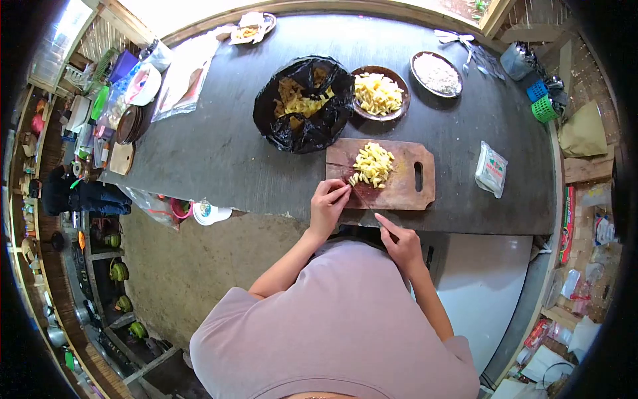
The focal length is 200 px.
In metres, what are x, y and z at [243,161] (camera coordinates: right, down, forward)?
(-0.216, -0.091, 0.568)

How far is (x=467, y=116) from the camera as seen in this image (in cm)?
49.1

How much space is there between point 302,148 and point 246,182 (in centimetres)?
19.2

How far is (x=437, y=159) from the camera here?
19.48 inches

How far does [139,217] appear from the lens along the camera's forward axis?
1.703 metres

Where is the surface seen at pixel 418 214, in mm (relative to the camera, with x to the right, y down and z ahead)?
(273, 61, 498)

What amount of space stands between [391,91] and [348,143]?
20.4 cm

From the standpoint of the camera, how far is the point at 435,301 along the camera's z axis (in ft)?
1.157

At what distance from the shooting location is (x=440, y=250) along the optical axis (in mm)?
615

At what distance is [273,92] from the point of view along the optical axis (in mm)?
513

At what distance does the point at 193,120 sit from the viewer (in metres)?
0.596

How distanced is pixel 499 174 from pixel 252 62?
0.888 meters

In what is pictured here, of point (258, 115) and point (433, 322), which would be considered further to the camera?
point (258, 115)

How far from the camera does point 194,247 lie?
1.557 m

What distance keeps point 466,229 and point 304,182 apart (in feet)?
1.662

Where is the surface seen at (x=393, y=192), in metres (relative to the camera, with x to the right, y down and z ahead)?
(0.195, 0.001, 0.495)

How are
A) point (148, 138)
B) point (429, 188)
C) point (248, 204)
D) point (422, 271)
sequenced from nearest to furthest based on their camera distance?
point (422, 271), point (429, 188), point (248, 204), point (148, 138)

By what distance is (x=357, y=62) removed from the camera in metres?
0.534

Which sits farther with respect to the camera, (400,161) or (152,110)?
(152,110)

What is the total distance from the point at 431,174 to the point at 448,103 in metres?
0.261

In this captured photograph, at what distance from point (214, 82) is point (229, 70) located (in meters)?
0.070

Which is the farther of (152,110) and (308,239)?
(152,110)

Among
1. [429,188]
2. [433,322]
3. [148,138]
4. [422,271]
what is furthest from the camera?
[148,138]
